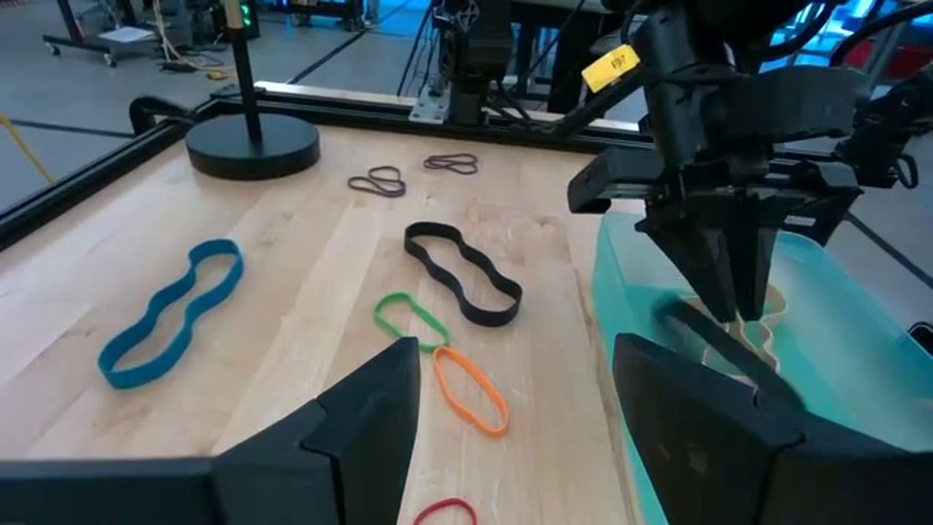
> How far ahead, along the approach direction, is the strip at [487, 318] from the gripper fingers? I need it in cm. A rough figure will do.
23
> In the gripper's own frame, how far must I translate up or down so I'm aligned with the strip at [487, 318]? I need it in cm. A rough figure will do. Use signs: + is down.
11
